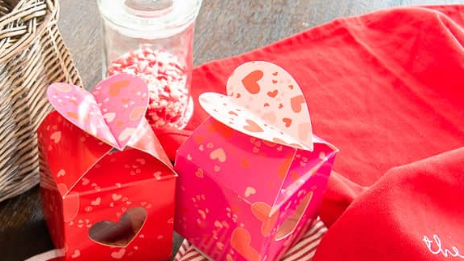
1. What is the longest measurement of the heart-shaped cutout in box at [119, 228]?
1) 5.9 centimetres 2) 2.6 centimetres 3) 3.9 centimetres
3)
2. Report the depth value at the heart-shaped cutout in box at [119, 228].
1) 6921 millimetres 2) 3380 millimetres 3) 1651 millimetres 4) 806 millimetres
4)
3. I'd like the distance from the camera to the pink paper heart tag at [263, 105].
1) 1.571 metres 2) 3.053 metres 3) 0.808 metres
3)
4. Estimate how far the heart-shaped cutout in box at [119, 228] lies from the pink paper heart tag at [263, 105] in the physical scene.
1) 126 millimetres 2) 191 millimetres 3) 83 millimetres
1)
